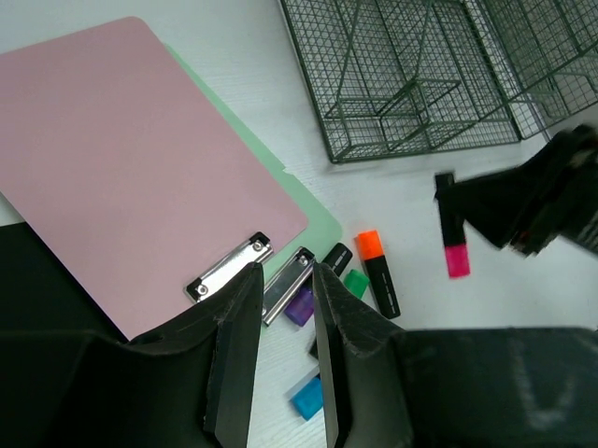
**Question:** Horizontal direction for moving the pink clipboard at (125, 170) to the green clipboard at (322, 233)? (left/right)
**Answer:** Right

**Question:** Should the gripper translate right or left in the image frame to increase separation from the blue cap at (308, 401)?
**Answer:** Left

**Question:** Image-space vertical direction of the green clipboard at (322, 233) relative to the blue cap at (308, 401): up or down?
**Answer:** Up

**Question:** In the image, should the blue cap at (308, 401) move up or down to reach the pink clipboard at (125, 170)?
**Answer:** Up

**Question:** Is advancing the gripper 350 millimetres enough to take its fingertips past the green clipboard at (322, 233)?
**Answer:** Yes

